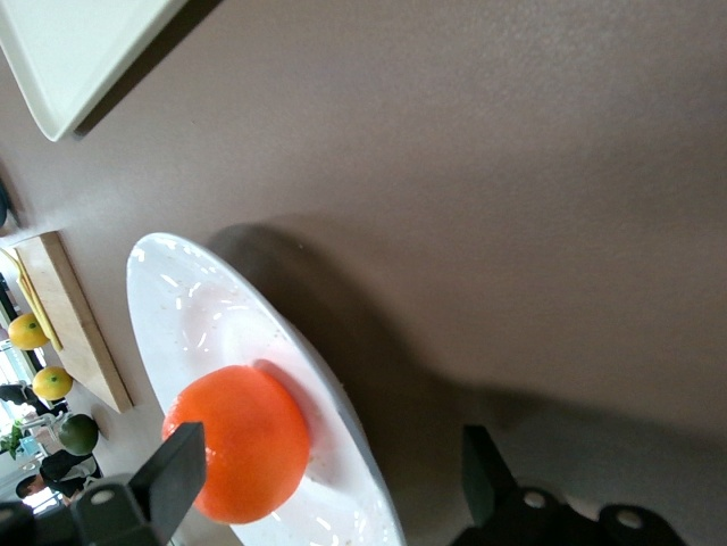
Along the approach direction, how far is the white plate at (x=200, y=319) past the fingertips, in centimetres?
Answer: 8.2 centimetres.
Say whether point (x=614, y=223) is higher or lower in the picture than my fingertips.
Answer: Higher.
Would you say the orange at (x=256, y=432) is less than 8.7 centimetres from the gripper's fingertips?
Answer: Yes.
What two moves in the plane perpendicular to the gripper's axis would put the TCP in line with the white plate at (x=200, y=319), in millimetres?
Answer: Left: 80 millimetres / up: 26 millimetres.
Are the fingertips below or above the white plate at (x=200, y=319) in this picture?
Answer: Below.
